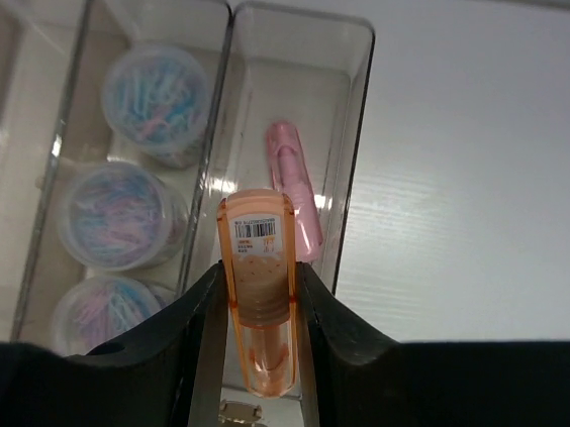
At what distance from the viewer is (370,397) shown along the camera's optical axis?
4.2 cm

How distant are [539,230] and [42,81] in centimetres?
35.5

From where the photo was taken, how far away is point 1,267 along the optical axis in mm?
259

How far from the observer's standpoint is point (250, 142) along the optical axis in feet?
0.871

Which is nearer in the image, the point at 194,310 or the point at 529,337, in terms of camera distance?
the point at 194,310

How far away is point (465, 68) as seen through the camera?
280mm

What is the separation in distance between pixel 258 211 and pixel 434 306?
0.589ft

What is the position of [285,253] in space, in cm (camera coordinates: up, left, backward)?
(-1.4, 0.0, -13.7)

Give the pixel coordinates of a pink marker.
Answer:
(295, 198)

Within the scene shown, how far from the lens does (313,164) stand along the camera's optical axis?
0.861 feet

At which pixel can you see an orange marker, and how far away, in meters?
[257,310], 0.141 meters

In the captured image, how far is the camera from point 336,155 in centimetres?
26.4

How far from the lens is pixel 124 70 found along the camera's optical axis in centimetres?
22.2

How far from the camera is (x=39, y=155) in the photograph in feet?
0.877

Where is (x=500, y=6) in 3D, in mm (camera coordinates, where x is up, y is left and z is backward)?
(148, -154, -289)

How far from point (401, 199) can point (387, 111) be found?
0.061 meters

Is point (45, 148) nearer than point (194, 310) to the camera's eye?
No

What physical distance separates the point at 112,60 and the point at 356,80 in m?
0.153

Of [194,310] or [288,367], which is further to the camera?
[288,367]
